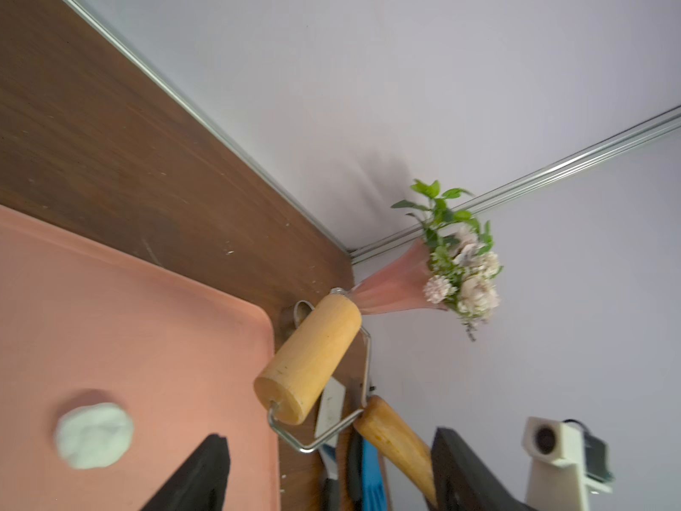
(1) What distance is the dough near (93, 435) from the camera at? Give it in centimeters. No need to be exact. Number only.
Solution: 19
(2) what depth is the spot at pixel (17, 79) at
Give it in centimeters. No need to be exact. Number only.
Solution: 24
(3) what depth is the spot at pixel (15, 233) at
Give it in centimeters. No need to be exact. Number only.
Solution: 20
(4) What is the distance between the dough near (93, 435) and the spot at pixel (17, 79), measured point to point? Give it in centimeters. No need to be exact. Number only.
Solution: 30
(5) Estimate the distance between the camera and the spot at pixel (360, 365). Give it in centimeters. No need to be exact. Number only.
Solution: 67
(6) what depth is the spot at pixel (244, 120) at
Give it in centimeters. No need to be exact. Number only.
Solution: 51
